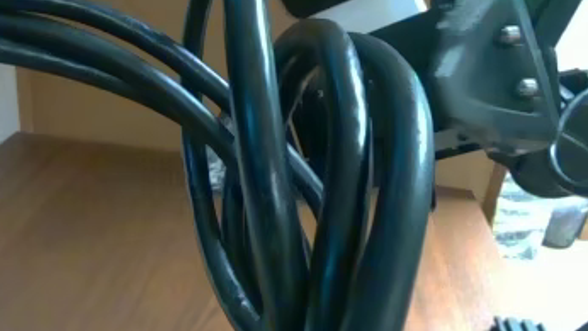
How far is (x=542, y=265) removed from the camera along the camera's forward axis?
2499mm

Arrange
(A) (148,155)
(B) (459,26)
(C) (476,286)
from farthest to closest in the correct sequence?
1. (A) (148,155)
2. (C) (476,286)
3. (B) (459,26)

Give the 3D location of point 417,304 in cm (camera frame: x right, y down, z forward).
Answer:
(15.3, 17.1, 68.7)

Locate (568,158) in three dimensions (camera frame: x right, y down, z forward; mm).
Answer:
(154, -4, 300)

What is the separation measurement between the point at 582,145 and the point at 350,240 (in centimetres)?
27.7

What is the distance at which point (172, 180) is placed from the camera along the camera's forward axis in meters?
0.898

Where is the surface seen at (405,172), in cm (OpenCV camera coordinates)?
(1.4, 0.1, 6.9)

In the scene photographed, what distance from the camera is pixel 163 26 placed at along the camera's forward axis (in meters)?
0.905

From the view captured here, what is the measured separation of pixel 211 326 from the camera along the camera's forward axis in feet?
2.043

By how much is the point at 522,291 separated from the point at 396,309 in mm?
747

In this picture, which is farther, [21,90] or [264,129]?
[21,90]

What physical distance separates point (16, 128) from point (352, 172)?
1.041m

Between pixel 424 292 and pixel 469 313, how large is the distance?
6.1 centimetres

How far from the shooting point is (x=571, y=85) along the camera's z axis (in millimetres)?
329

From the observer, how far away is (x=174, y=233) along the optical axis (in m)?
0.769

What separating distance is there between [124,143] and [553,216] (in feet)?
7.226

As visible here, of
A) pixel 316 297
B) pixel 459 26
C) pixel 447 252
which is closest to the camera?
pixel 316 297

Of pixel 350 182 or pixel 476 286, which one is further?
pixel 476 286

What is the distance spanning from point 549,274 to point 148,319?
2259 mm

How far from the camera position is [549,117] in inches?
7.96

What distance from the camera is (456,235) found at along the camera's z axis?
843 mm

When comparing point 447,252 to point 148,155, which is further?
point 148,155

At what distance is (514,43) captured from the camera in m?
0.203
